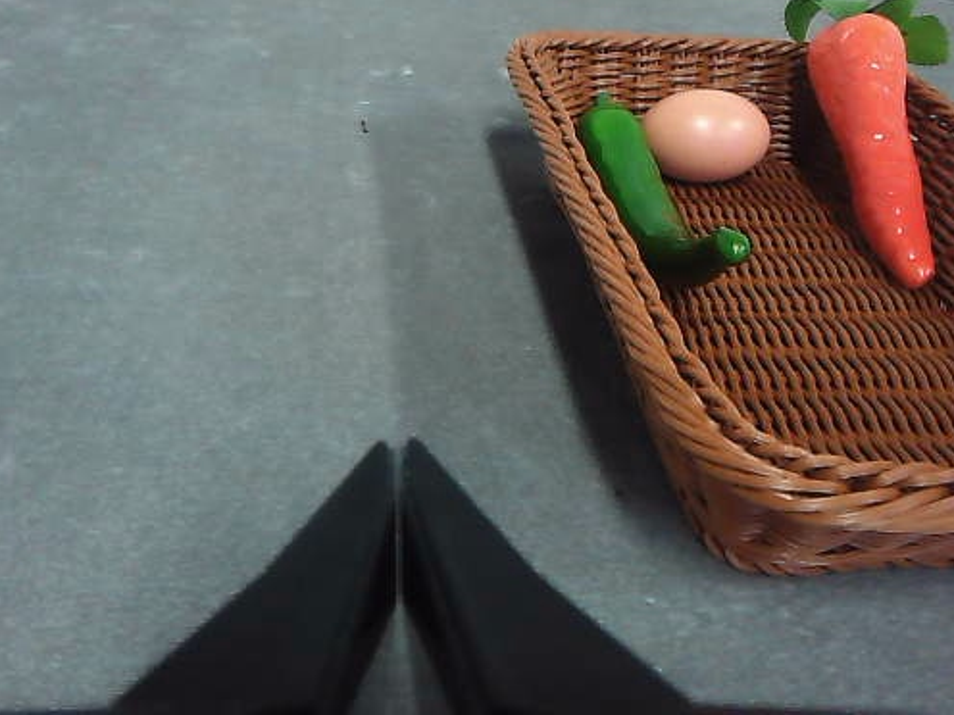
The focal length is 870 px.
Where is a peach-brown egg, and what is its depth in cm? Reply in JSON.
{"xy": [706, 133], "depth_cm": 40.2}
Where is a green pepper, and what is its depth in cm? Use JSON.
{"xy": [645, 187], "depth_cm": 36.4}
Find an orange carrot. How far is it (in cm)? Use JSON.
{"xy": [876, 139], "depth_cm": 38.2}
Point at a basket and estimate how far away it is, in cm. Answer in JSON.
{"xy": [674, 371], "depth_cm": 23.0}
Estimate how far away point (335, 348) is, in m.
0.33
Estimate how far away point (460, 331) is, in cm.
34.3
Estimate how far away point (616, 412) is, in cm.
31.0
